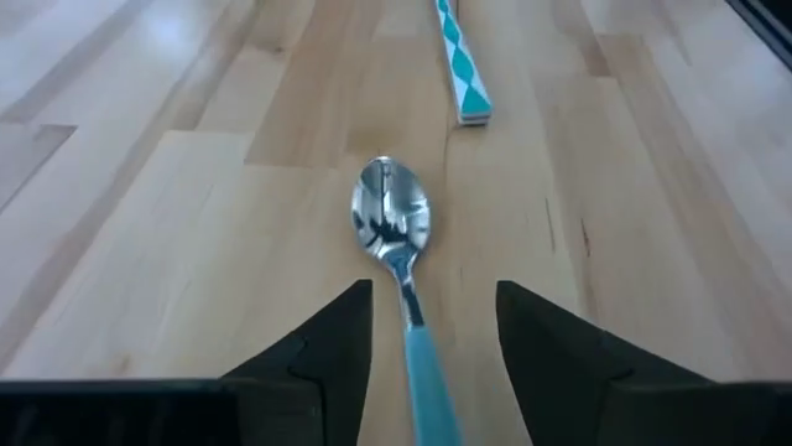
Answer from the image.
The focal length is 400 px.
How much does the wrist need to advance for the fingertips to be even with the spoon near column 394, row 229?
3.8 cm more.

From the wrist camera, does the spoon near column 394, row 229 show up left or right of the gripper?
Should be left.

